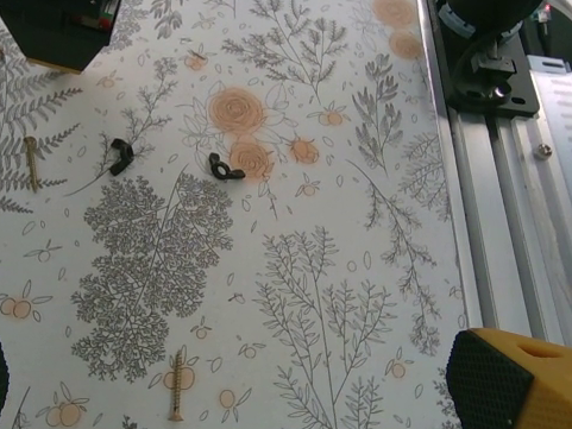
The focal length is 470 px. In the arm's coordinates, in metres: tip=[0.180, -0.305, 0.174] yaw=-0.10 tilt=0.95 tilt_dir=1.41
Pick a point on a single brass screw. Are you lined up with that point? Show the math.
Single brass screw: at (177, 385)
Going straight down, the gripper lands at: (203, 406)
Gap right in the image ≈ -0.013 m
Gap up in the image ≈ 0.010 m
Image right, in the arm's axes = (cos(yaw), sin(yaw)) = (cos(-0.10), sin(-0.10)) = (0.995, -0.100)
Image up, in the arm's axes = (-sin(yaw), cos(yaw)) = (0.100, 0.995)
Move = gap right · image right + gap up · image up = -0.013 · (0.995, -0.100) + 0.010 · (0.100, 0.995) = (-0.012, 0.011) m
Target = tip + move = (0.180, -0.305) + (-0.012, 0.011) = (0.168, -0.294) m
Distance to move = √((-0.012)² + 0.011²) = 0.016 m
Lined up (within 0.02 m)? 0.016 < 0.02, so yes
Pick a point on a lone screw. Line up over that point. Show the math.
Lone screw: at (31, 159)
Going straight down, the gripper lands at: (203, 406)
Gap right in the image ≈ -0.111 m
Gap up in the image ≈ 0.142 m
Image right, in the arm's axes = (cos(yaw), sin(yaw)) = (cos(-0.10), sin(-0.10)) = (0.995, -0.100)
Image up, in the arm's axes = (-sin(yaw), cos(yaw)) = (0.100, 0.995)
Move = gap right · image right + gap up · image up = -0.111 · (0.995, -0.100) + 0.142 · (0.100, 0.995) = (-0.096, 0.152) m
Target = tip + move = (0.180, -0.305) + (-0.096, 0.152) = (0.084, -0.153) m
Distance to move = √((-0.096)² + 0.152²) = 0.180 m
Lined up to begin with (within 0.02 m)? 0.180 ≥ 0.02, so no
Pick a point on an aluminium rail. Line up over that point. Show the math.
Aluminium rail: at (484, 193)
Going straight down, the gripper lands at: (203, 406)
Gap right in the image ≈ 0.193 m
Gap up in the image ≈ 0.132 m
Image right, in the arm's axes = (cos(yaw), sin(yaw)) = (cos(-0.10), sin(-0.10)) = (0.995, -0.100)
Image up, in the arm's axes = (-sin(yaw), cos(yaw)) = (0.100, 0.995)
Move = gap right · image right + gap up · image up = 0.193 · (0.995, -0.100) + 0.132 · (0.100, 0.995) = (0.205, 0.112) m
Target = tip + move = (0.180, -0.305) + (0.205, 0.112) = (0.385, -0.193) m
Distance to move = √(0.205² + 0.112²) = 0.234 m
Lined up to begin with (within 0.02 m)? 0.234 ≥ 0.02, so no
